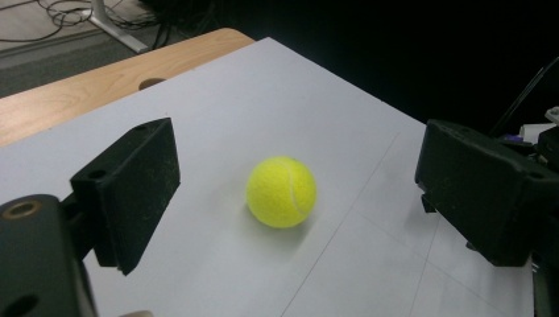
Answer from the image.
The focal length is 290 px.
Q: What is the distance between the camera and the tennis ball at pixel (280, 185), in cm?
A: 24.1cm
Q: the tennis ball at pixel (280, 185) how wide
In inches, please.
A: 2.4in
